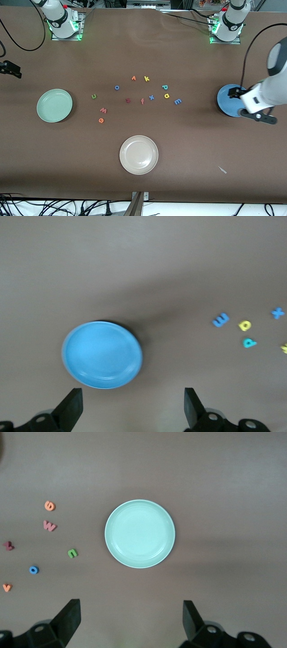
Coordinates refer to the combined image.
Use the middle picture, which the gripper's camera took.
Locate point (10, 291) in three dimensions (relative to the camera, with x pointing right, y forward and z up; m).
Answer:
(-0.310, 0.399, 0.080)

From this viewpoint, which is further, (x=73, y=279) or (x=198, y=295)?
(x=198, y=295)

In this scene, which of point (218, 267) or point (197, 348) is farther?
point (197, 348)

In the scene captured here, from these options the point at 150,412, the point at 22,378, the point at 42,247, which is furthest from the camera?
the point at 150,412

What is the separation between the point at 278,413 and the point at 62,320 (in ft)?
2.42

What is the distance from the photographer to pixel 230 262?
401 mm

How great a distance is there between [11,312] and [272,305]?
650mm

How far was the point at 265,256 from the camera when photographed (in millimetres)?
400

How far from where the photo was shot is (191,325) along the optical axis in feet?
1.48

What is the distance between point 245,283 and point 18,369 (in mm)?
633

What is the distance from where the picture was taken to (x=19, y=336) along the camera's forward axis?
0.44 m

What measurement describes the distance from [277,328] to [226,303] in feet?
0.56

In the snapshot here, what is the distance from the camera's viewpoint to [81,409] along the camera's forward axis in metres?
0.15

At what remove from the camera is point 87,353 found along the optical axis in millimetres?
458

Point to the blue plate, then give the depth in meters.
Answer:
[102, 354], 0.462 meters

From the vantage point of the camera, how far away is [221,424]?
0.10 meters

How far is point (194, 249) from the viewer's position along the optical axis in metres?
0.39

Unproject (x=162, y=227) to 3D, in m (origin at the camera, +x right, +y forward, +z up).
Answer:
(0.038, 0.369, 0.210)
